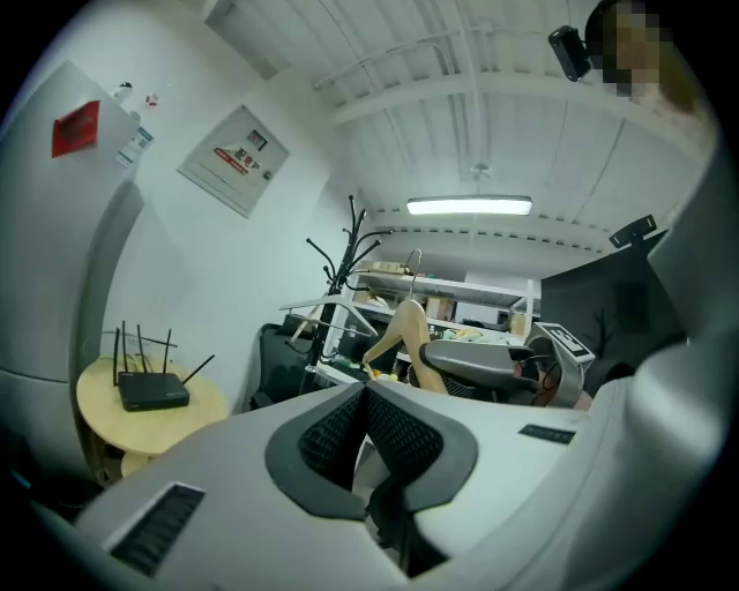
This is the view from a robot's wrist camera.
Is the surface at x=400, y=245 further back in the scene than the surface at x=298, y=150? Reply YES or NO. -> YES
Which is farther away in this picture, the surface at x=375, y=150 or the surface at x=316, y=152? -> The surface at x=375, y=150
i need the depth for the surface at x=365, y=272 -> Approx. 2.21m
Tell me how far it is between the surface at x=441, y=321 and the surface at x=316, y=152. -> Approx. 1.93m
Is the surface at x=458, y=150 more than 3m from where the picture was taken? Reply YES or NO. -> NO
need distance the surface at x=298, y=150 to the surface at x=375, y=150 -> Approx. 0.93m
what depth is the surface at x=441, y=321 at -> Approx. 1.68m
